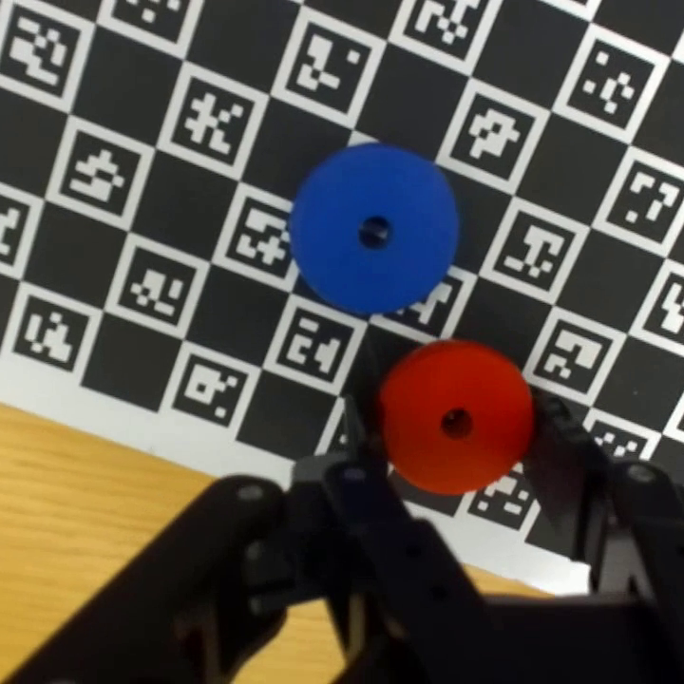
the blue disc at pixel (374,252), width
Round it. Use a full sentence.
In reality, the blue disc at pixel (374,252) is 4 cm wide.
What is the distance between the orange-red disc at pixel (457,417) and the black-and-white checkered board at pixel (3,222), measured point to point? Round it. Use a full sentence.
Taking depth into account, the orange-red disc at pixel (457,417) and the black-and-white checkered board at pixel (3,222) are 12 cm apart.
